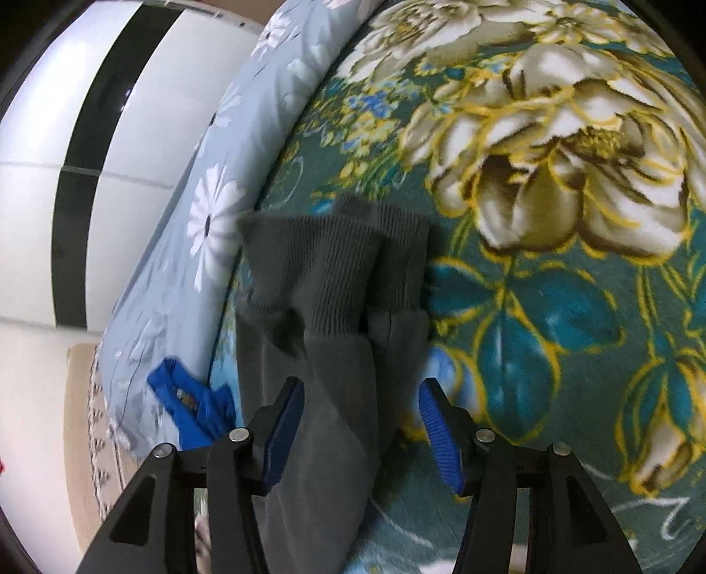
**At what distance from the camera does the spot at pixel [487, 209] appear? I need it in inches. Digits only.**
5.0

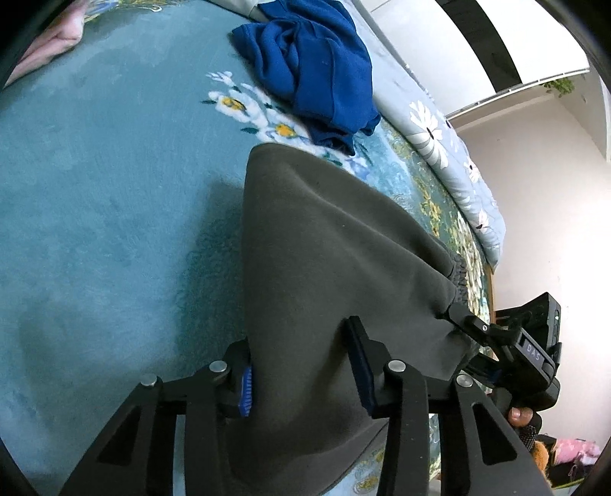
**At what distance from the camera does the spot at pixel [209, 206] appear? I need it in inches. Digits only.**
6.4

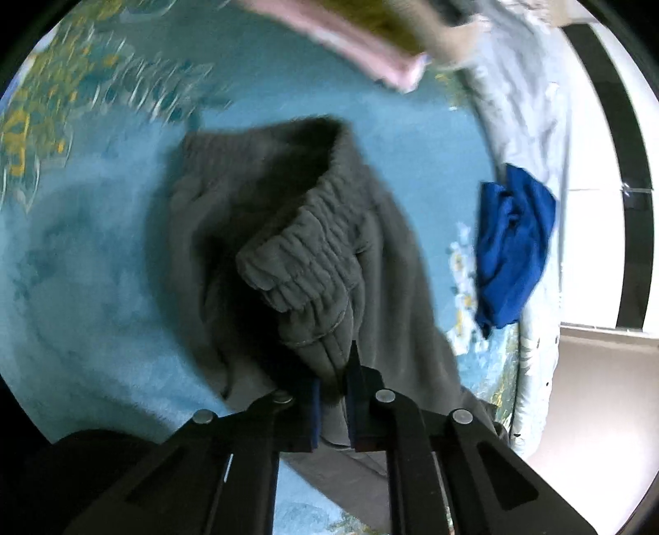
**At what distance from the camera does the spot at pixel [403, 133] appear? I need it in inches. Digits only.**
9.8

